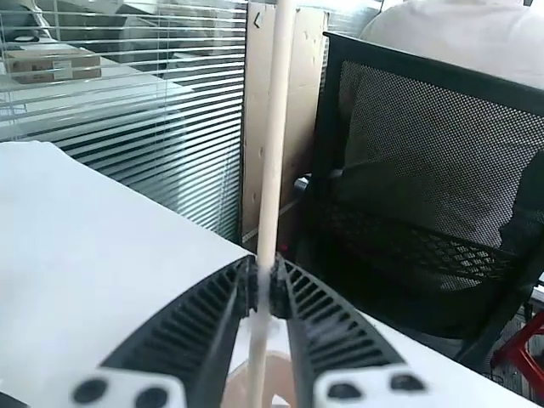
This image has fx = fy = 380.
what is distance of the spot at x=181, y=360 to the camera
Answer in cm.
It's about 8.6 cm away.
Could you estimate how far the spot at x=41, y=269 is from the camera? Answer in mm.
The camera is 417 mm from the spot at x=41, y=269.
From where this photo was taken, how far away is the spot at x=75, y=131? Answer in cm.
It's about 82.1 cm away.
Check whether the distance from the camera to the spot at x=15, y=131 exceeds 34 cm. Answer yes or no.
yes
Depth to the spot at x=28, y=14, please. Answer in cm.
68.9 cm from the camera.
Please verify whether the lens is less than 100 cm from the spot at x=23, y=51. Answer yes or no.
yes
